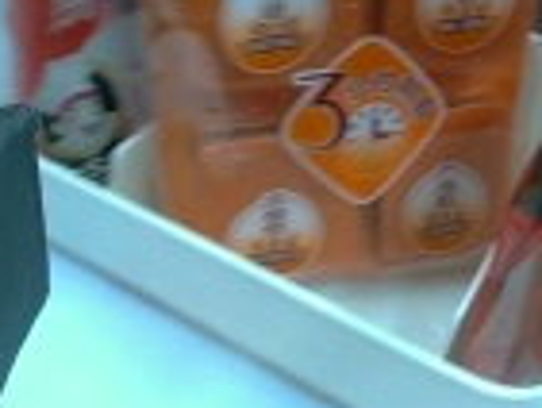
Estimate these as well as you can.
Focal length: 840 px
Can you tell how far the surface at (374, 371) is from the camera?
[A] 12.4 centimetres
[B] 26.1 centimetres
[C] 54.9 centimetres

[B] 26.1 centimetres

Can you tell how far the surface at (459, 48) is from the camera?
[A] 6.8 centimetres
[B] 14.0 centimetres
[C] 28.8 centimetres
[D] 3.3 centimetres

[C] 28.8 centimetres

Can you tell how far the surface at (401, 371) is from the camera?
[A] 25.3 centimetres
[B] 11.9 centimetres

[A] 25.3 centimetres

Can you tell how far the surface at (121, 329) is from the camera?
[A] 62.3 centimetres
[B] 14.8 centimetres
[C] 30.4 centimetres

[C] 30.4 centimetres

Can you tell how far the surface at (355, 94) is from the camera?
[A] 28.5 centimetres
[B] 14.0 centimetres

[A] 28.5 centimetres

